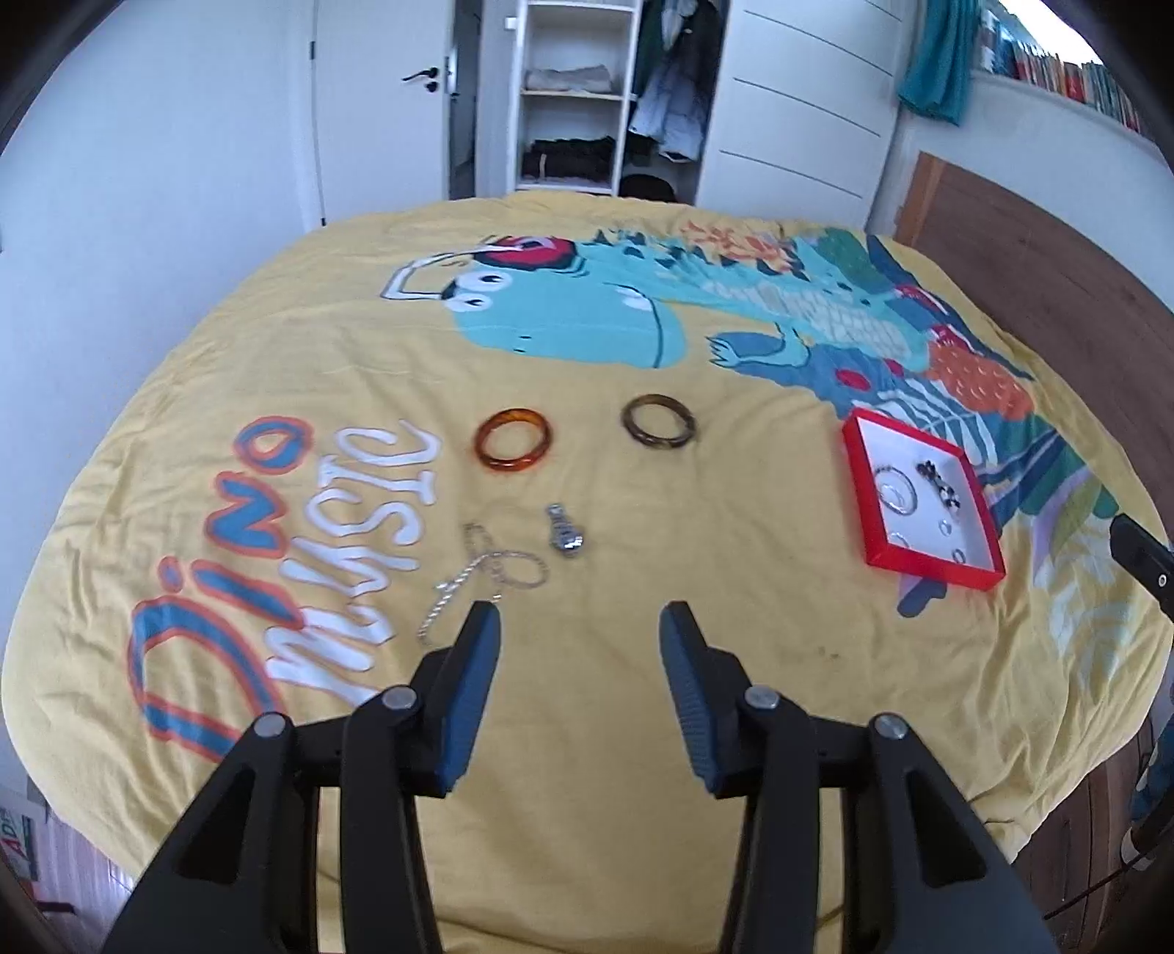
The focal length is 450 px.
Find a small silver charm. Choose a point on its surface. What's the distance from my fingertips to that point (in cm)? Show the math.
Where the fingertips would meet: at (580, 612), depth ≈ 13.1 cm
Small silver charm: at (564, 534), depth ≈ 37.6 cm
Forward = object depth − fingertip depth = 37.6 − 13.1 = 24.5 cm
Right of the fingertips ≈ -1.4 cm
Down from the fingertips ≈ -0.2 cm
Distance = √(forward² + right² + down²) = √(24.5² + (-1.4)² + (-0.2)²) = 24.5 cm
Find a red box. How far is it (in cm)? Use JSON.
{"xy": [886, 555], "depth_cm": 35.9}
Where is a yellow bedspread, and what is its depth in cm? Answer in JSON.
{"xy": [275, 505], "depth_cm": 34.8}
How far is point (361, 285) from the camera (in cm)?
64.9
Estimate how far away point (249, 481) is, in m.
0.36
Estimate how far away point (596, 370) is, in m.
0.52
